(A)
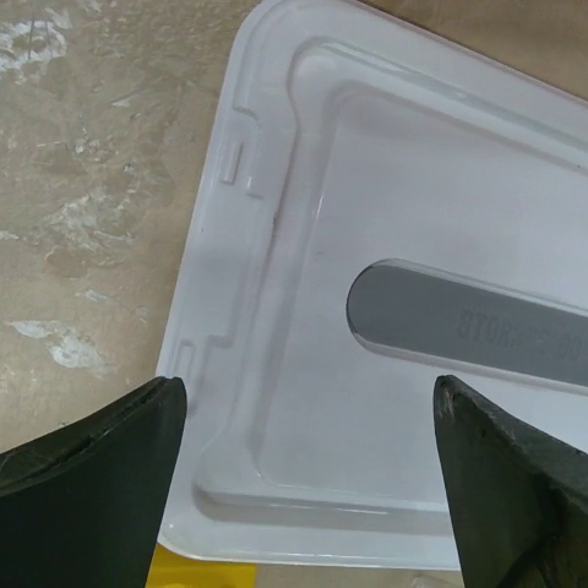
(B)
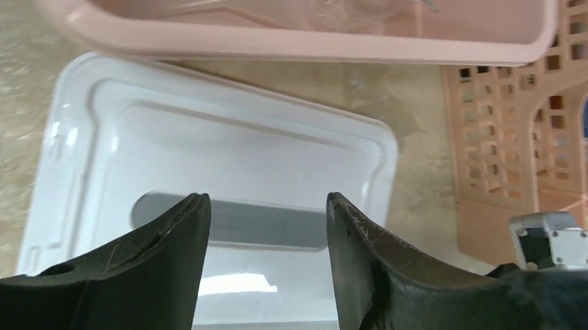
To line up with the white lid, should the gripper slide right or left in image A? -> right
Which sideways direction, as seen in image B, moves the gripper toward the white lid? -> left
